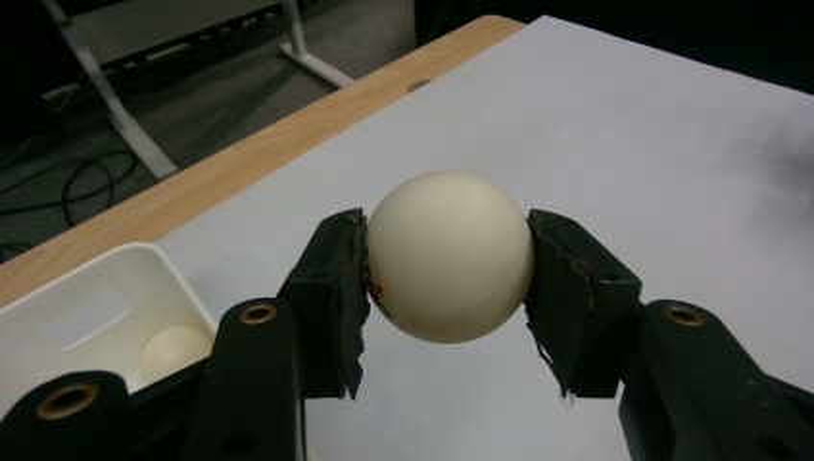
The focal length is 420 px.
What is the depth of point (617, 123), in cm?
44.1
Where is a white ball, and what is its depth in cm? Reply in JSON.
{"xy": [450, 248], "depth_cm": 9.0}
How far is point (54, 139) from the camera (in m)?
1.503
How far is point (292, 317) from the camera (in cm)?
7.0
